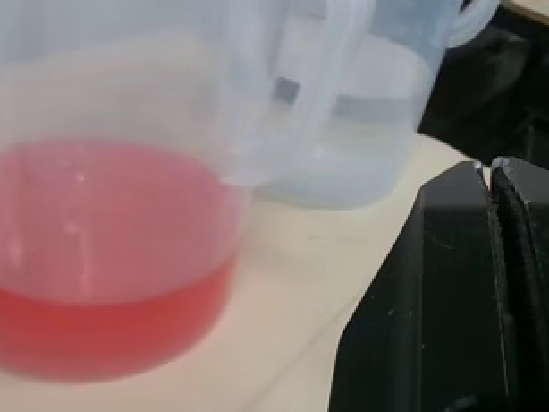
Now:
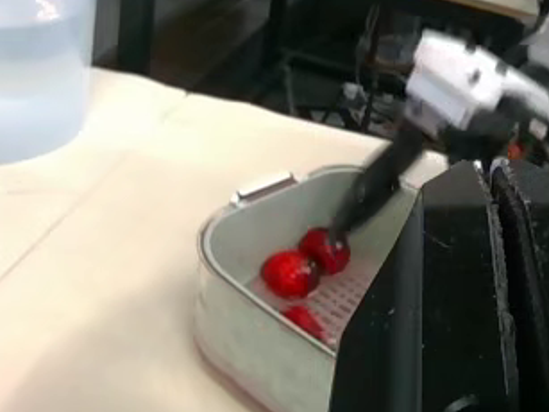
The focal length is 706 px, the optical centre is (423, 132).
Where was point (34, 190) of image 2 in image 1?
[358, 240]
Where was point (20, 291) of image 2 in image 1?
hidden
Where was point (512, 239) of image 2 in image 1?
on the gripper
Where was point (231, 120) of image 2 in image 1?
hidden
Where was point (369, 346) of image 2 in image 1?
on the gripper
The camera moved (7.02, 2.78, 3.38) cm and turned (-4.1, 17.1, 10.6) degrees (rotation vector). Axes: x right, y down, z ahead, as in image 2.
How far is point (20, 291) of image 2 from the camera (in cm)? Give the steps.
Match in image 1: hidden, so can't triangulate
Estimated depth ≈ 39.3 cm
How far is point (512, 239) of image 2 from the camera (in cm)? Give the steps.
Match in image 1: it moves with the camera, so can't triangulate
Estimated depth ≈ 7.4 cm
